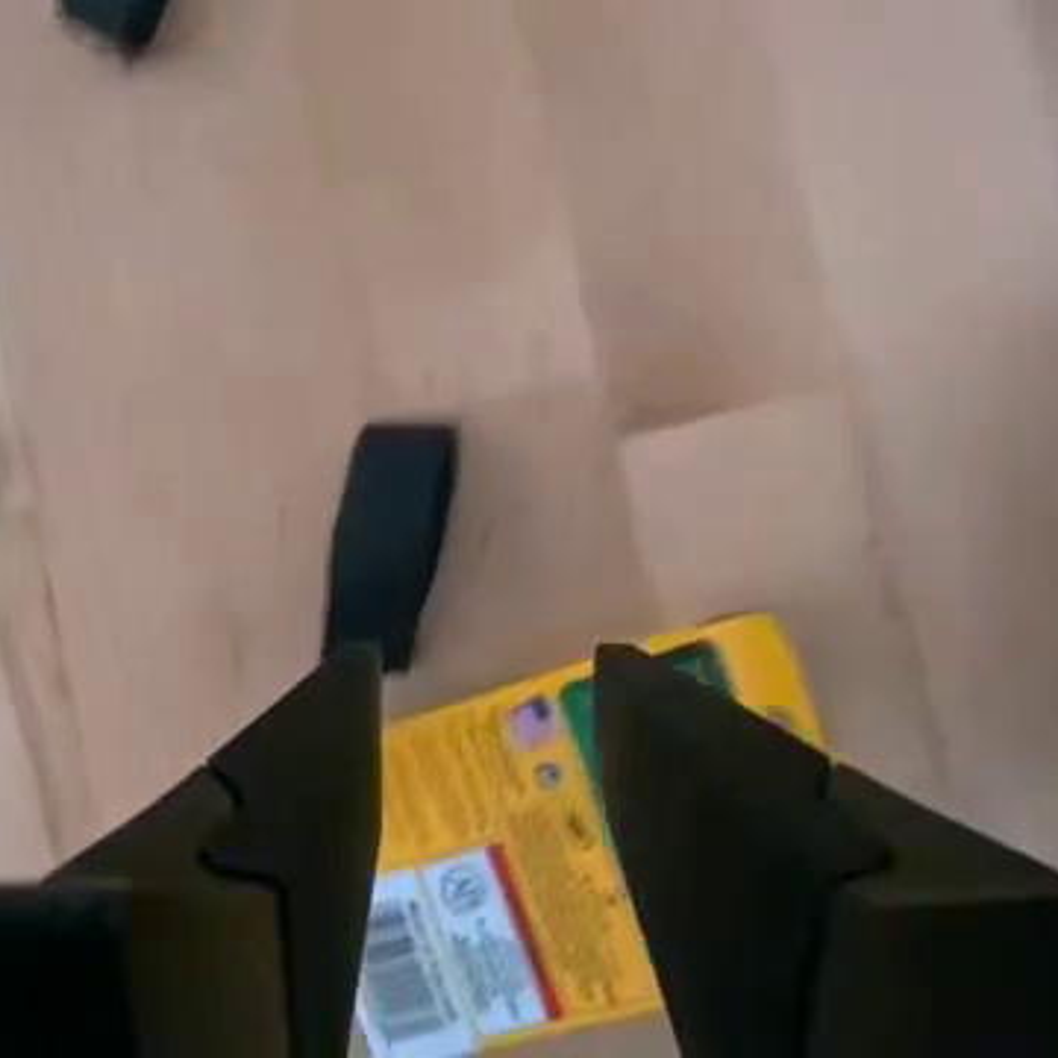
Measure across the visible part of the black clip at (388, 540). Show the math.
Physical span ≈ 2.2 cm
Opposite edges: (336, 528), (439, 552)
Span in the image = sqrt((439 - 336)^2 + (552 - 528)^2) = 106 px
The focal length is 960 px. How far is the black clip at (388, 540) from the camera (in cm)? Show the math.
Distance = focal length * physical span / span in the image = 960 * 2.2 / 106 = 19.9 cm
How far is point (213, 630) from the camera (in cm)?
22.5
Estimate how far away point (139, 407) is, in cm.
22.9
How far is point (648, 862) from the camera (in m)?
0.090
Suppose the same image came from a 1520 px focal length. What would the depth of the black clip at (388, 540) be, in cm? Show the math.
Distance = focal length * physical span / span in the image = 1520 * 2.2 / 106 = 31.5 cm
